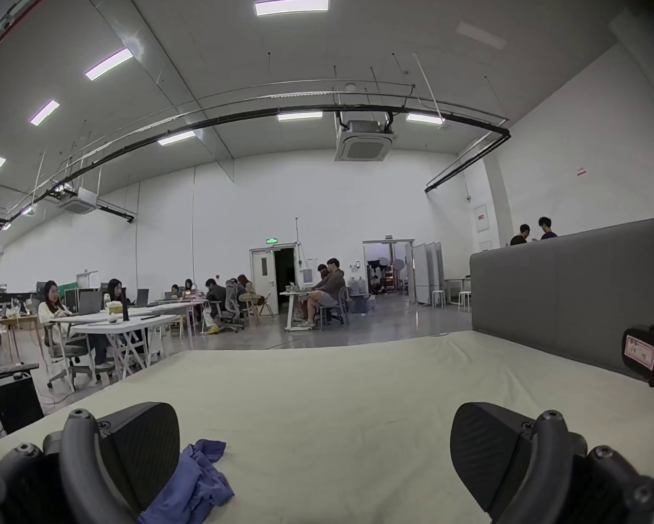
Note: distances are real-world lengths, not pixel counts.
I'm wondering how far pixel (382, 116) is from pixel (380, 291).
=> Best guess: 5.42 m.
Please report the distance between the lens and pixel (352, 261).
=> It's roughly 7.44 m from the lens.
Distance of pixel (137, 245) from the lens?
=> Its depth is about 6.85 m.
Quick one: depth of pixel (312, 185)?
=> Roughly 7.57 m from the viewpoint.
